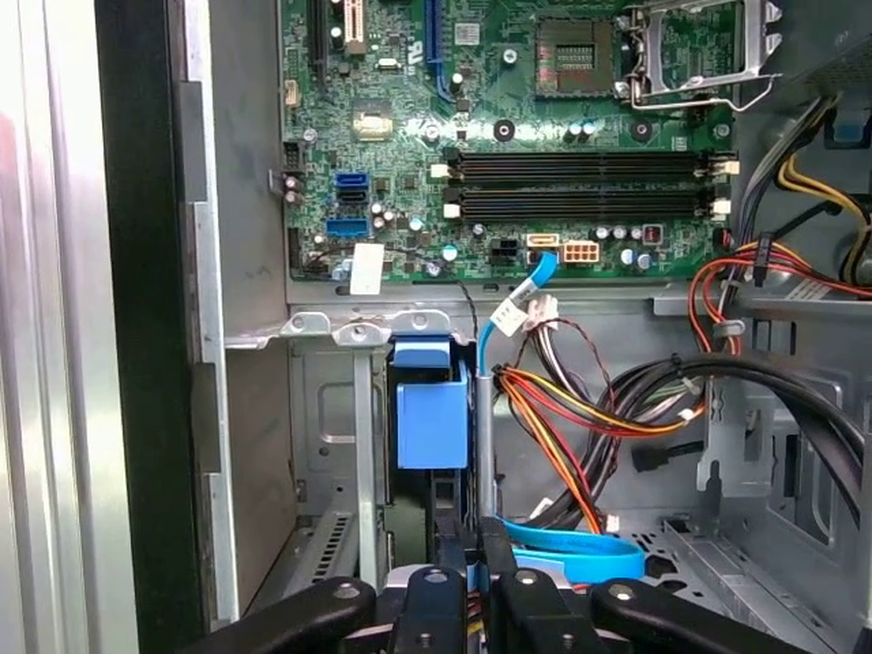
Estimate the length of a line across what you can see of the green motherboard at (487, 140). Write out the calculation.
Real size ≈ 24.3 cm
Opposite edges: (282, 140), (730, 140)
Size in pixels = 730 - 282 = 448 px
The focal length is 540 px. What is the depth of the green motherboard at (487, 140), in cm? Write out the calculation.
Depth = focal length * real size / size in pixels = 540 * 24.3 / 448 = 29.3 cm
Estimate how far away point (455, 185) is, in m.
0.290
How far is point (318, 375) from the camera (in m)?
0.317
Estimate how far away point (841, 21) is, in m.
0.225
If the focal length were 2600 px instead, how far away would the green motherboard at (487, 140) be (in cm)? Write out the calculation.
Depth = focal length * real size / size in pixels = 2600 * 24.3 / 448 = 141.0 cm
